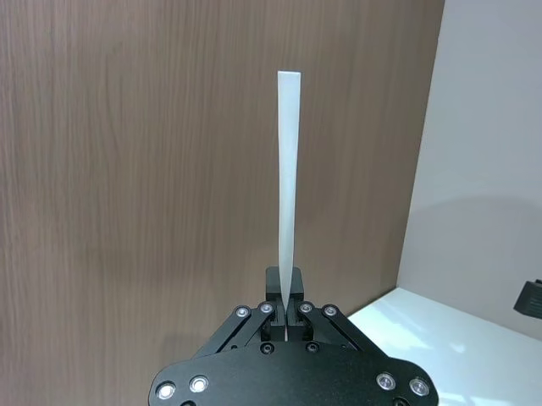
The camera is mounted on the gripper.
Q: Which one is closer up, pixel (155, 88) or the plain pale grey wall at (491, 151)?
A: pixel (155, 88)
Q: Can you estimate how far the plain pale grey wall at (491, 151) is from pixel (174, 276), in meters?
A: roughly 0.643 m
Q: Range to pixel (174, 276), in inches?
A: roughly 13.5 in
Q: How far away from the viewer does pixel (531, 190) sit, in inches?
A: roughly 24.1 in
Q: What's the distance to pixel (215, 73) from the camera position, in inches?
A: roughly 12.9 in
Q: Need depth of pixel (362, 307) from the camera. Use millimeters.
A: roughly 697 mm
